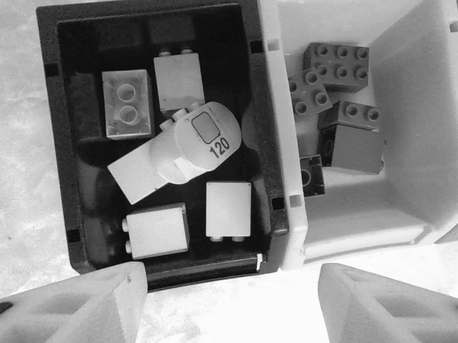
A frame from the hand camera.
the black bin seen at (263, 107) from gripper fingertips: 92 mm
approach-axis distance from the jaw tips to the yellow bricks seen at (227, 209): 92 mm
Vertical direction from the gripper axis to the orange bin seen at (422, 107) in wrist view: up
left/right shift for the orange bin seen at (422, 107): right: 130 mm
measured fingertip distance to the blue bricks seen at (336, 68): 185 mm
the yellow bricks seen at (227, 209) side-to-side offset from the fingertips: left: 4 mm
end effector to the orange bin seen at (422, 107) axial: 123 mm
